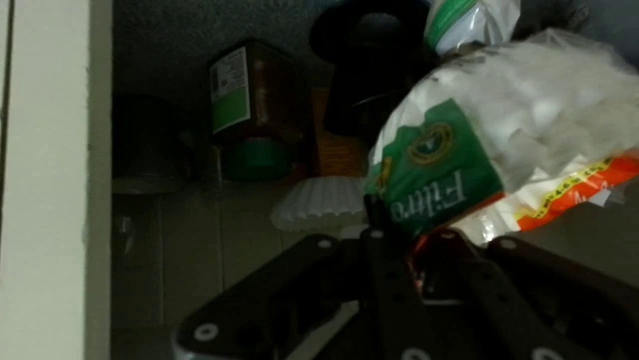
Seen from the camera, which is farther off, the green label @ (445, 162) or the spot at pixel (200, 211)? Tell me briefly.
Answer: The spot at pixel (200, 211), by depth.
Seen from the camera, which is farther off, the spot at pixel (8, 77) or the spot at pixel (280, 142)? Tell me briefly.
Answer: The spot at pixel (280, 142), by depth.
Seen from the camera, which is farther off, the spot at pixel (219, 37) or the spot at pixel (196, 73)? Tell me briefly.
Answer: The spot at pixel (196, 73), by depth.
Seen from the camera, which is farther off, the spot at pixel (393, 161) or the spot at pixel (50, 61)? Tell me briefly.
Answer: The spot at pixel (50, 61), by depth.
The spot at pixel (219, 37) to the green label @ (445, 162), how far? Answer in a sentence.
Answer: It's about 11.0 in.
